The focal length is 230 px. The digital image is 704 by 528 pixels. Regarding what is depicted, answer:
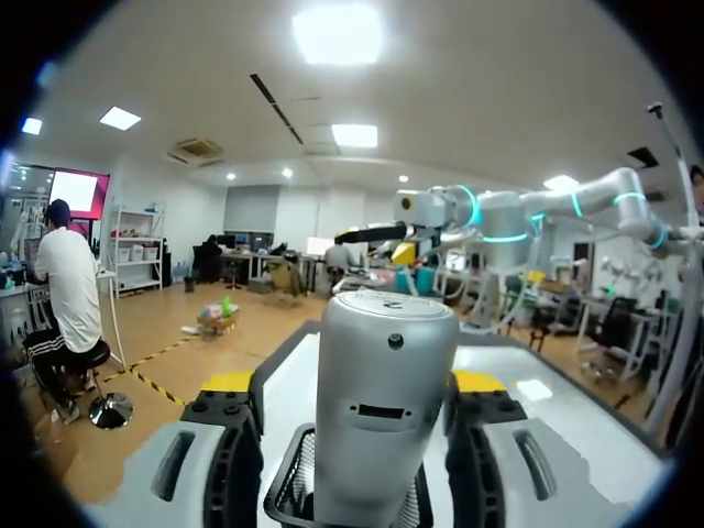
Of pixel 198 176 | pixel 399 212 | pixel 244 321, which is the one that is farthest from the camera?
pixel 198 176

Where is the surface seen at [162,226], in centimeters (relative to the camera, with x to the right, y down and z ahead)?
(-387.7, -91.9, 334.9)

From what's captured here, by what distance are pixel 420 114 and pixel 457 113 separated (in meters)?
0.430

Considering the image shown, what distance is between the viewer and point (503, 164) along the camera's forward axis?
2896mm

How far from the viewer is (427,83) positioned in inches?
62.53

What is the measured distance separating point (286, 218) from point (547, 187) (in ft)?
17.999

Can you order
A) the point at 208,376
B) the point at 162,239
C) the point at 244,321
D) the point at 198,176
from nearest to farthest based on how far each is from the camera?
the point at 208,376 → the point at 244,321 → the point at 162,239 → the point at 198,176

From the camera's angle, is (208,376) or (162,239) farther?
(162,239)

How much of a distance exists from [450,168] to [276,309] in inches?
147.29

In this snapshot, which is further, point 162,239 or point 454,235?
point 162,239

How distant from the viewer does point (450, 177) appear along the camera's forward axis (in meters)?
3.875

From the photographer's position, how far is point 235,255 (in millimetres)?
4765

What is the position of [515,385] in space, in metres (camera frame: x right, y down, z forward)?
(0.305, 0.220, 0.336)

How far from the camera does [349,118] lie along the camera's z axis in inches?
95.76

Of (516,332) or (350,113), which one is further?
(516,332)

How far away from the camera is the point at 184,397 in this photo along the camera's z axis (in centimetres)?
102.3

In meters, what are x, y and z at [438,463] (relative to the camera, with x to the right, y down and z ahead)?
(0.089, 0.211, 0.181)

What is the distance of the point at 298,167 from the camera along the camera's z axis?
13.241 ft

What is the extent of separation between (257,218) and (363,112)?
364.2 cm

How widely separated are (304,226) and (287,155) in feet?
5.432

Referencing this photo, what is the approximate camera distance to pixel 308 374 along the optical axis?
0.370m

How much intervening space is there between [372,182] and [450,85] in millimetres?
3136

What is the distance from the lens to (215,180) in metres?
4.491
